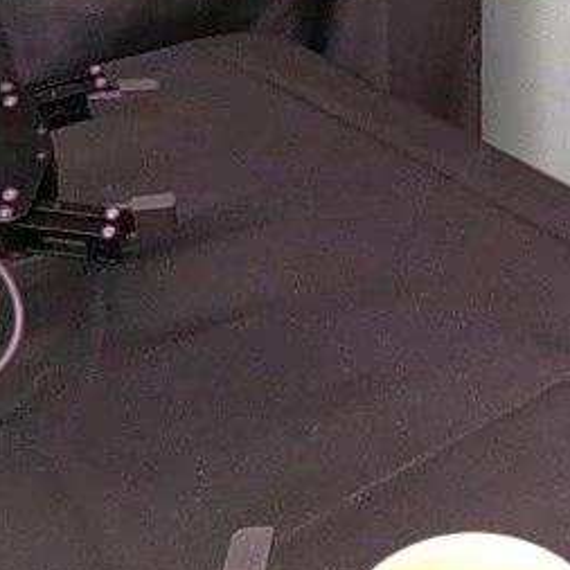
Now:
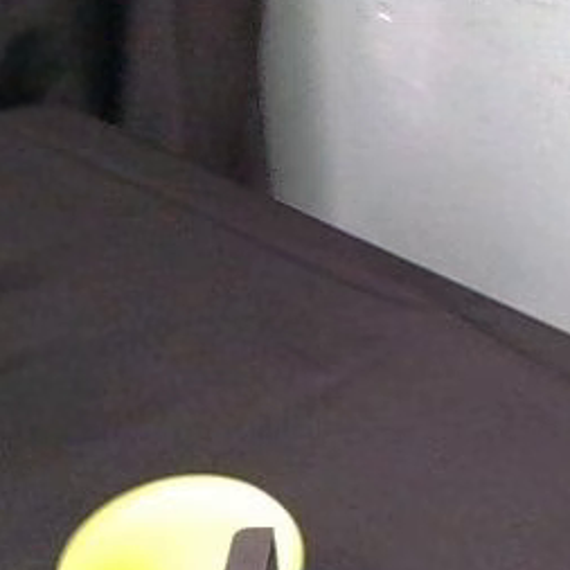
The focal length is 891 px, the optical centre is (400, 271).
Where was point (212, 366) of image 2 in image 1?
[443, 339]
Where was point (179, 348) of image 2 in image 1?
[404, 315]
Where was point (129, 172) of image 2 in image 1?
[343, 110]
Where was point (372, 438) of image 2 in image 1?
out of view
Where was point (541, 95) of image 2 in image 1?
out of view
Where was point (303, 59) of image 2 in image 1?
out of view
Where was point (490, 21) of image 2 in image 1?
out of view
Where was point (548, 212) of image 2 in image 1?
out of view
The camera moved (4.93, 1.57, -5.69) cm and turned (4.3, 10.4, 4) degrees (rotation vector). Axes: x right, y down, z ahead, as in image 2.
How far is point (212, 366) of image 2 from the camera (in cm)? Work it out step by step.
Same point in image 1: (443, 339)
Lens distortion: small
With the camera's turn undone = (443, 339) rotated by (-4.3, -10.4, -4) degrees = (287, 410)
Parallax in x = 287 − 212 = 75 px
Pixels from centre = 287 − 400 = -113 px
Depth = (focal length × move right − pixels from centre × move ahead) ÷ parallax = (891 × 4.93 − (-113) × (-5.69)) ÷ 75 = (4392.63 − 642.97) ÷ 75 = 3749.66 ÷ 75 = 50.0 cm
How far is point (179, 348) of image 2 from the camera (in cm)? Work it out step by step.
Same point in image 1: (404, 315)
Lens distortion: small
With the camera's turn undone = (404, 315) rotated by (-4.3, -10.4, -4) degrees = (246, 389)
Parallax in x = 246 − 179 = 67 px
Pixels from centre = 246 − 400 = -154 px
Depth = (focal length × move right − pixels from centre × move ahead) ÷ parallax = (891 × 4.93 − (-154) × (-5.69)) ÷ 67 = (4392.63 − 876.26) ÷ 67 = 3516.37 ÷ 67 = 52.5 cm
